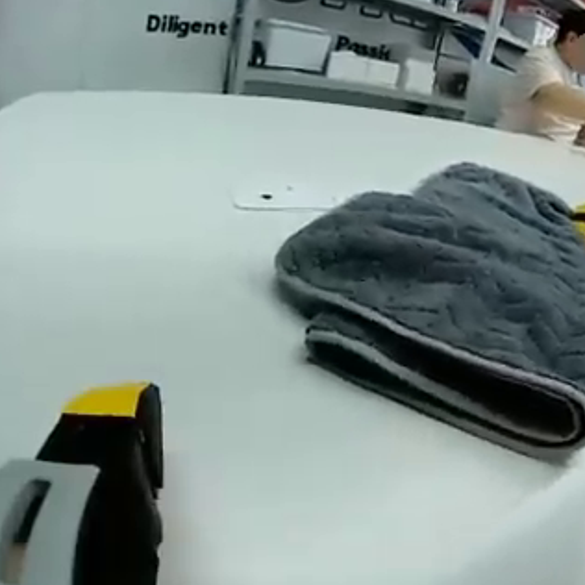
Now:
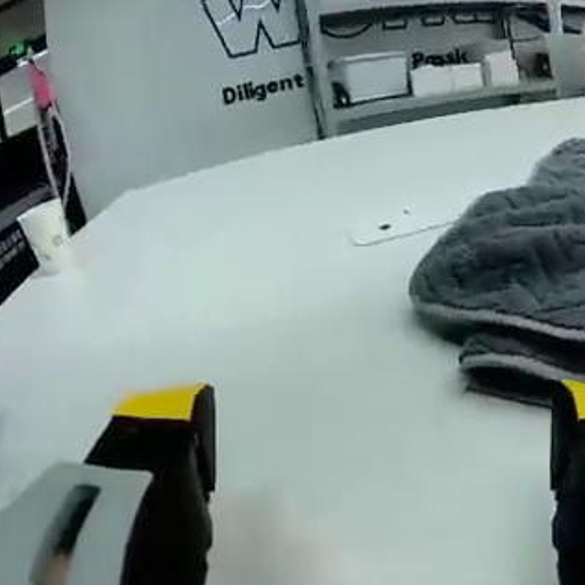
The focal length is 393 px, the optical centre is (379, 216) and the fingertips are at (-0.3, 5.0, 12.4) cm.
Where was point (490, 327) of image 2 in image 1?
[340, 310]
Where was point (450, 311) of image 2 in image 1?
[308, 288]
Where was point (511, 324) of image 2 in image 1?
[358, 313]
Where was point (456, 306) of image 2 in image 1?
[314, 284]
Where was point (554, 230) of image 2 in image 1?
[419, 241]
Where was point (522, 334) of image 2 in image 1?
[367, 323]
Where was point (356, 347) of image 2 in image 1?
[217, 301]
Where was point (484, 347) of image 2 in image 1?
[330, 325]
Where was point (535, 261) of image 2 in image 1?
[395, 264]
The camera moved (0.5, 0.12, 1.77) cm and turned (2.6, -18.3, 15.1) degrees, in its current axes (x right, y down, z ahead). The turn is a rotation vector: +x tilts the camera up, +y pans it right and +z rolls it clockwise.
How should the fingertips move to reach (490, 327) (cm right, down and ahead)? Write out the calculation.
Same point in image 1: (340, 310)
Lens distortion: small
Without the rotation = (340, 310) rotated by (-2.6, 18.3, -15.1) degrees = (496, 322)
Shift in x = 496 - 490 = 6 px, too small to triangulate
Depth by eye ≈ 17.6 cm
Right of the camera ≈ 5.3 cm
Down from the camera ≈ 5.2 cm
Offset = (right, down, depth) - fingertips = (5.3, 5.2, 17.6) - (-0.3, 5.0, 12.4) = (5.6, 0.2, 5.2) cm
Is that point where the fingertips would close? no
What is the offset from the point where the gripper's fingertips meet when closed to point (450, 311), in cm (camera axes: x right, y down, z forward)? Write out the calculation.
Same point in image 1: (308, 288)
Lens distortion: small
Without the rotation = (308, 288) rotated by (-2.6, 18.3, -15.1) degrees = (457, 306)
Shift in x = 457 - 450 = 7 px, too small to triangulate
Depth by eye ≈ 19.1 cm
Right of the camera ≈ 3.6 cm
Down from the camera ≈ 4.8 cm
Offset = (right, down, depth) - fingertips = (3.6, 4.8, 19.1) - (-0.3, 5.0, 12.4) = (3.9, -0.2, 6.7) cm
Is that point where the fingertips would close? no
